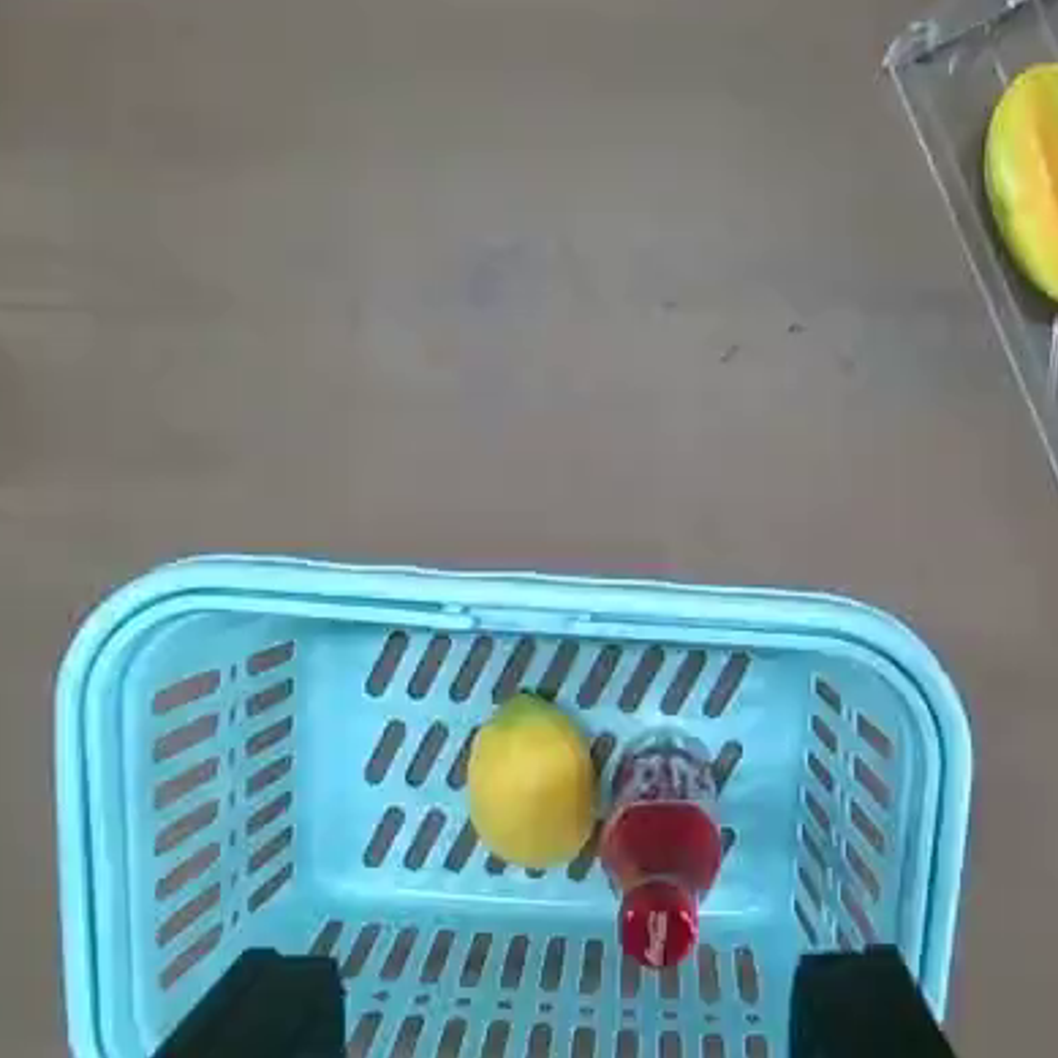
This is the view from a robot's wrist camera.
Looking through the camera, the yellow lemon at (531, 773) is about 50 centimeters away.
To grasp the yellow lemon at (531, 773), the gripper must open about 6 centimeters.
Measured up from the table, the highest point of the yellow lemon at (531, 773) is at 6 centimeters.
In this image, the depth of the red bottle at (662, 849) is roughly 40 centimeters.
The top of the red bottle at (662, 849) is 19 centimeters above the table.
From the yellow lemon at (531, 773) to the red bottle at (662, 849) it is 11 centimeters.
